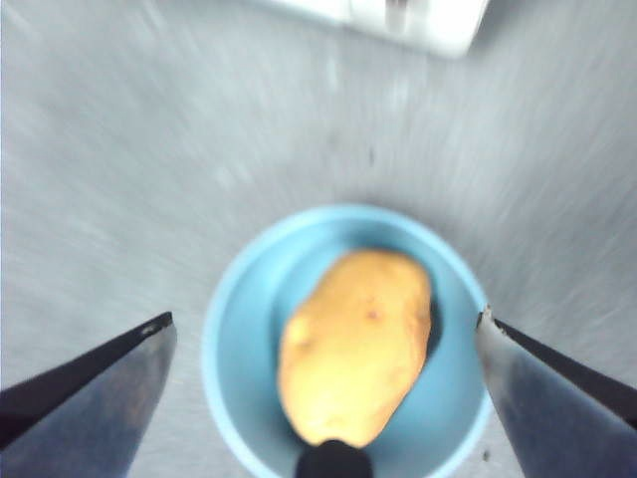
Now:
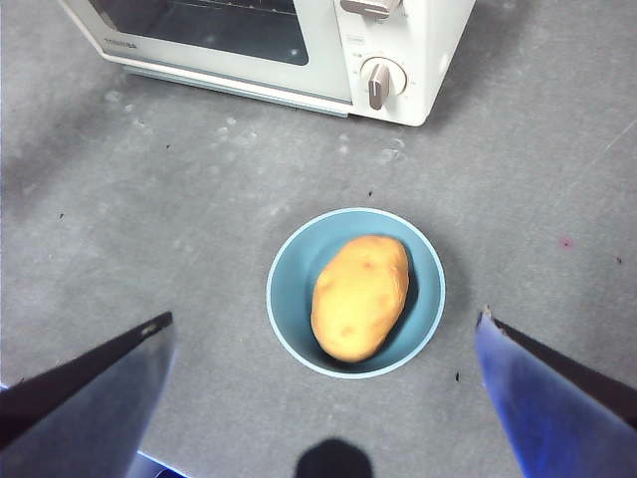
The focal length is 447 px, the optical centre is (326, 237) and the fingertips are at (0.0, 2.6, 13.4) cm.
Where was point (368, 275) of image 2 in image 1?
[373, 334]
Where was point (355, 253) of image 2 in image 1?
[354, 291]
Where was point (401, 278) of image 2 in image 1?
[422, 331]
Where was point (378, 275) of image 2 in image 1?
[389, 334]
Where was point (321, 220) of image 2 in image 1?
[301, 227]
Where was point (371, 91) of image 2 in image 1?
out of view
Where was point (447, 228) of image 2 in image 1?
[488, 224]
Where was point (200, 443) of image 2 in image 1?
out of view
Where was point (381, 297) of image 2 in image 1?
[392, 371]
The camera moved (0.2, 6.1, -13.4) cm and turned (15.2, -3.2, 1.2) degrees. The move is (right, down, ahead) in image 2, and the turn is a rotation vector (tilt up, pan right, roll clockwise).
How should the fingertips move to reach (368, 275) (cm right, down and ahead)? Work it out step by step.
Match in image 1: (373, 334)
Lens distortion: small
Without the rotation = (373, 334) rotated by (-15.2, 3.2, -1.2) degrees = (408, 469)
Shift in y = 469 - 275 = 194 px
Pixels from centre = 469 - 237 = 232 px
Depth = (focal length * move down - pixels from centre * move ahead) / shift = (447 * 6.1 - 232 * (-13.4)) / 194 = (2726.7 - (-3108.8)) / 194 = 5835.5 / 194 = 30.1 cm
Right of the camera = (x - centre x) * depth / focal length = (368 - 326) * 30.1 / 447 = 2.8 cm
Down from the camera = (y - centre y) * depth / focal length = (275 - 237) * 30.1 / 447 = 2.6 cm
Offset = (right, down, depth) - fingertips = (2.8, 2.6, 30.1) - (0.0, 2.6, 13.4) = (2.8, 0.0, 16.7) cm
Would the fingertips close on that exact spot? no
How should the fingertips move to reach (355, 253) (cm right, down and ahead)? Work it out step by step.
Match in image 1: (354, 291)
Lens distortion: small
Without the rotation = (354, 291) rotated by (-15.2, 3.2, -1.2) degrees = (385, 418)
Shift in y = 418 - 253 = 165 px
Pixels from centre = 418 - 237 = 181 px
Depth = (focal length * move down - pixels from centre * move ahead) / shift = (447 * 6.1 - 181 * (-13.4)) / 165 = (2726.7 - (-2425.4)) / 165 = 5152.1 / 165 = 31.2 cm
Right of the camera = (x - centre x) * depth / focal length = (355 - 326) * 31.2 / 447 = 2.0 cm
Down from the camera = (y - centre y) * depth / focal length = (253 - 237) * 31.2 / 447 = 1.1 cm
Offset = (right, down, depth) - fingertips = (2.0, 1.1, 31.2) - (0.0, 2.6, 13.4) = (2.0, -1.5, 17.8) cm
Would the fingertips close on that exact spot? no
